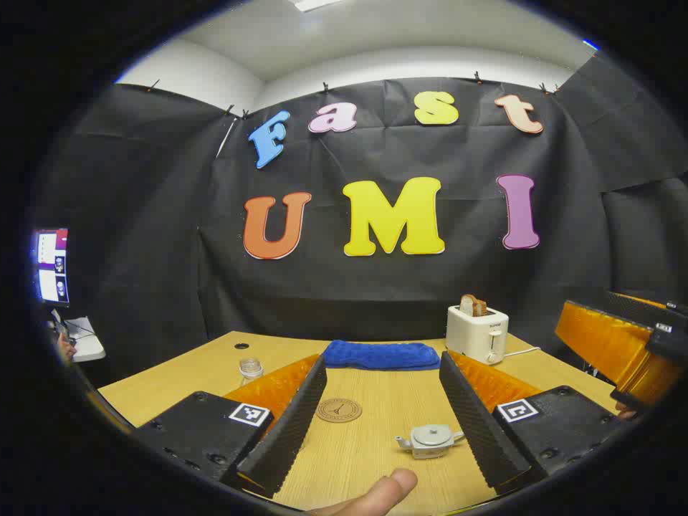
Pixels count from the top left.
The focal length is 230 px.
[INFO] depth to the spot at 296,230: 74.5 centimeters
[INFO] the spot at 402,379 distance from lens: 42.8 centimeters
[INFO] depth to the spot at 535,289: 57.8 centimeters
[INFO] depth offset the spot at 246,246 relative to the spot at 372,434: 53.7 centimeters
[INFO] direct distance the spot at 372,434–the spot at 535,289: 72.9 centimeters
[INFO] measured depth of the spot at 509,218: 58.3 centimeters
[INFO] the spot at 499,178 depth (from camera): 58.9 centimeters
